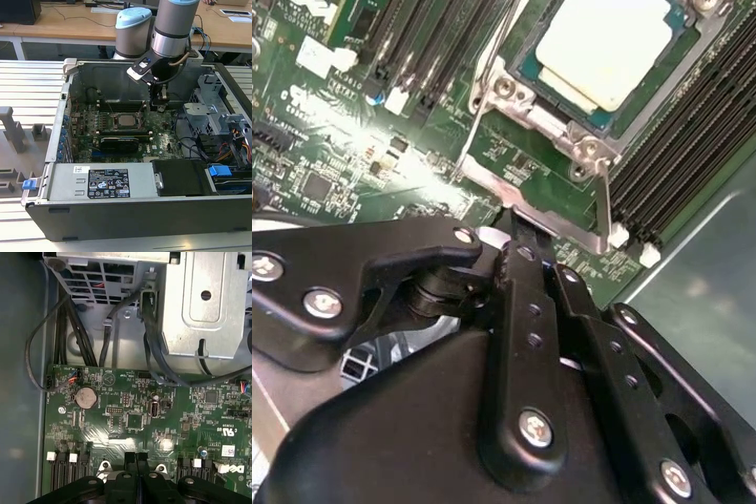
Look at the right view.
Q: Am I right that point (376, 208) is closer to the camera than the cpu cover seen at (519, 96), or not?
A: Nope.
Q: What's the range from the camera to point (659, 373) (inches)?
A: Roughly 4.2 inches from the viewpoint.
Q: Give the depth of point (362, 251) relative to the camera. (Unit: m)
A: Around 0.086 meters.
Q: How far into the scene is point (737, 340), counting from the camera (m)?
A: I'd estimate 0.159 meters.
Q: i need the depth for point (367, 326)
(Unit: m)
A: Somewhere near 0.094 meters.
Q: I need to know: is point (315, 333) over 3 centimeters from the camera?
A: Yep.
